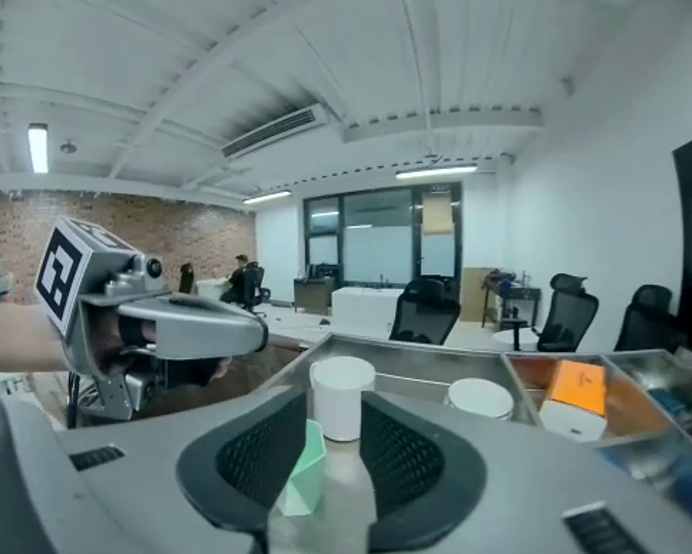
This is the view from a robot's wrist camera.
### Between the mug seen at 341,397 and the surface at 275,308, which is nearer the lens?
Of the surface at 275,308 and the mug seen at 341,397, the lower depth value goes to the mug seen at 341,397.

### how far is it the surface at 431,325 to the mug seen at 341,397
Round it.
The real-world distance between the surface at 431,325 and the mug seen at 341,397 is approximately 1.3 m.

### How far is the surface at 407,335 from where the picture was taken? Round it.
The photo places the surface at 407,335 at a depth of 1.5 m.

